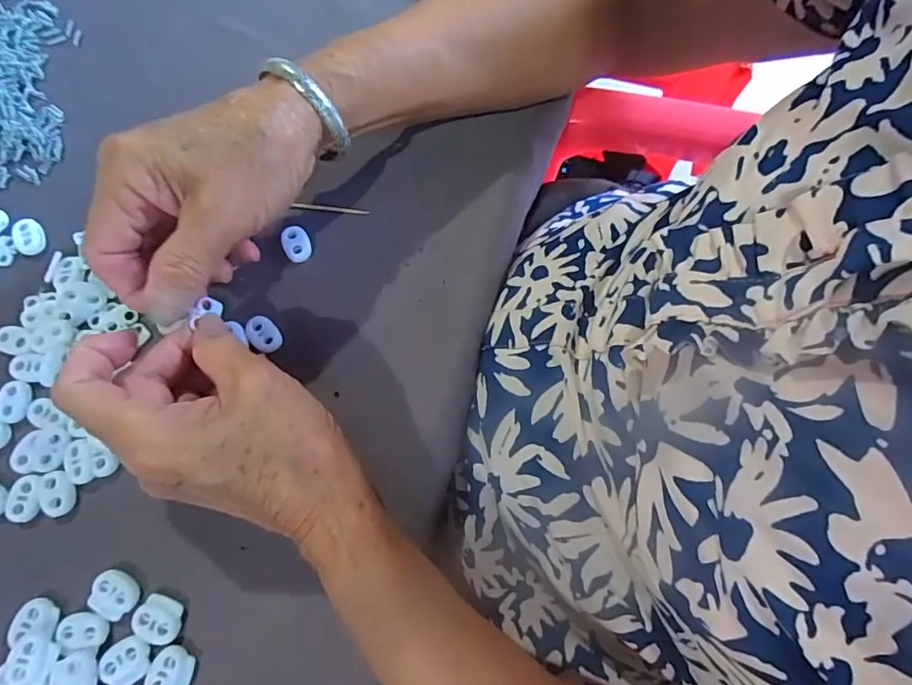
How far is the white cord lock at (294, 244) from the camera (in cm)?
28.9
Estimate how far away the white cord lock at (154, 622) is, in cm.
23.4
